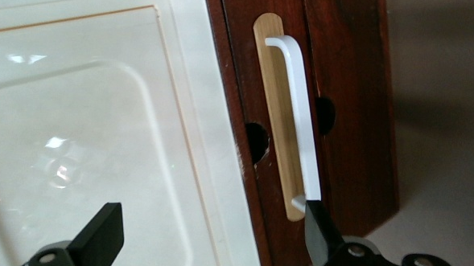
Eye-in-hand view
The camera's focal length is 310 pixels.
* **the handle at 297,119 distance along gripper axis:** 10.6 centimetres
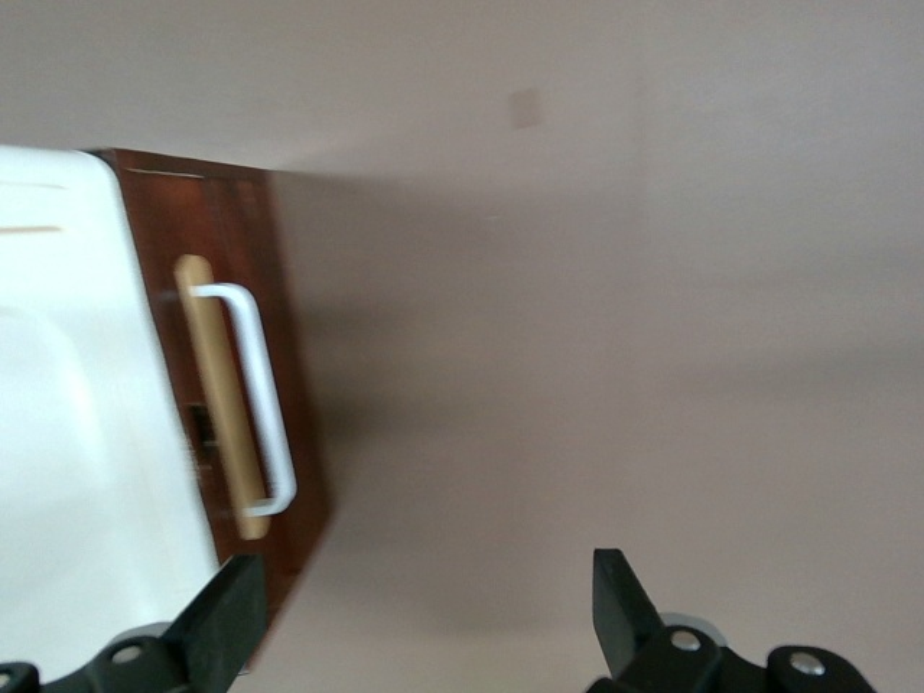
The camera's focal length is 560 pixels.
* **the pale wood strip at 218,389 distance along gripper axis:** 21.9 centimetres
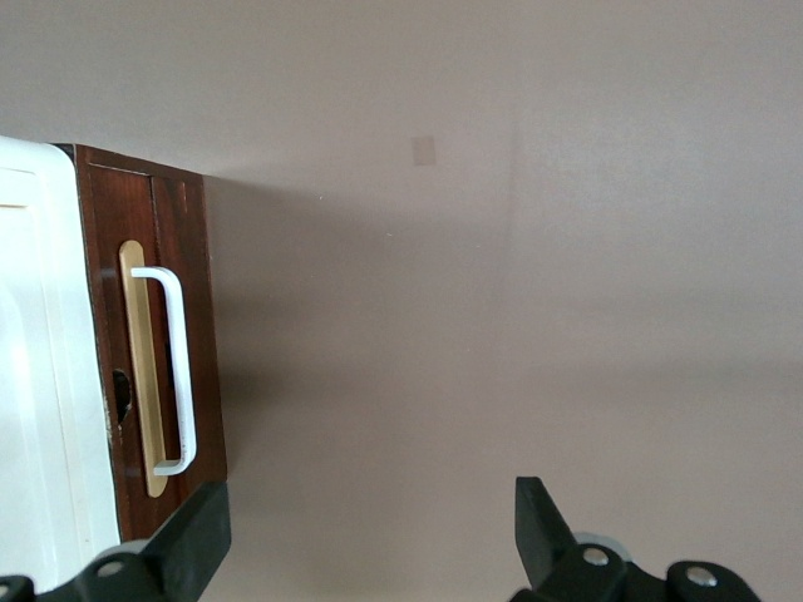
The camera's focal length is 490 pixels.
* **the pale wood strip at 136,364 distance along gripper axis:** 20.5 centimetres
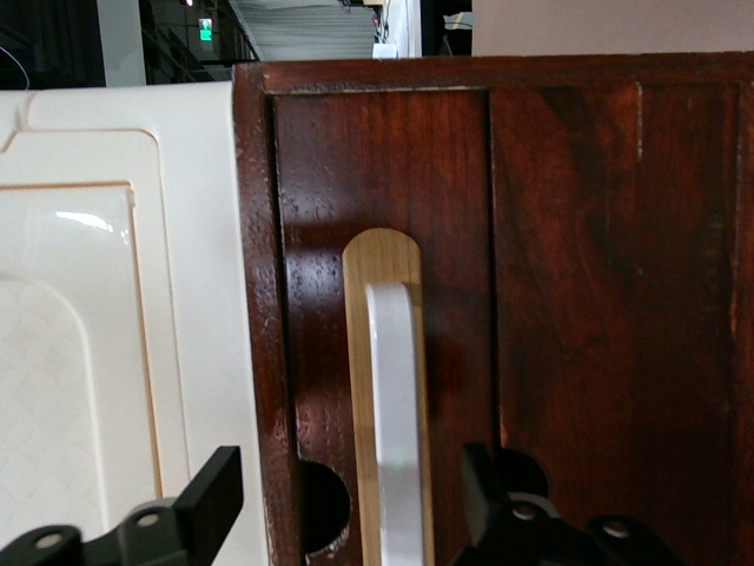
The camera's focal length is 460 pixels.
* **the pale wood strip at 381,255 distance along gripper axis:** 1.7 centimetres
